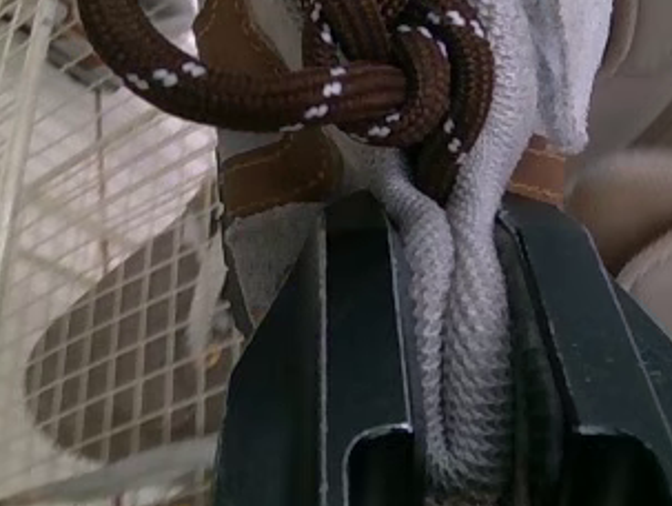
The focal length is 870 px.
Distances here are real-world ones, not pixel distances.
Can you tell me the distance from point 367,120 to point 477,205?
0.041 feet

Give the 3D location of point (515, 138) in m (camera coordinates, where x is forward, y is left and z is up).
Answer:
(0.080, -0.017, 0.011)

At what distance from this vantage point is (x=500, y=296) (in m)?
0.074

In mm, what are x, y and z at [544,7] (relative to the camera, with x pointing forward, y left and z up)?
(80, -20, 23)

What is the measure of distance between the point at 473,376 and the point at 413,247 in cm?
1.2

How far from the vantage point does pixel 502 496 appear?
7.3 cm

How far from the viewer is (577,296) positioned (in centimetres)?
7.1

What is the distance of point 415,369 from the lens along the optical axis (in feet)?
0.218

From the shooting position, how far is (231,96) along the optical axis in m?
0.069

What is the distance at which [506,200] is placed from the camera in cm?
8.1

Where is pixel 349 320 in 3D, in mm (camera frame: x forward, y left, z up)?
(68, -1, -5)

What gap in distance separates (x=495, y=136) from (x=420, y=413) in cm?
2.8

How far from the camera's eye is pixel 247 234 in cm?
9.7

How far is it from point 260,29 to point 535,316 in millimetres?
41

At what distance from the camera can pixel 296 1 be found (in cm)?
8.1

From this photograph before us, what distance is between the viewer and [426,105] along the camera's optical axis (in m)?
0.076

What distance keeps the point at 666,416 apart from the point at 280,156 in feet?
0.151
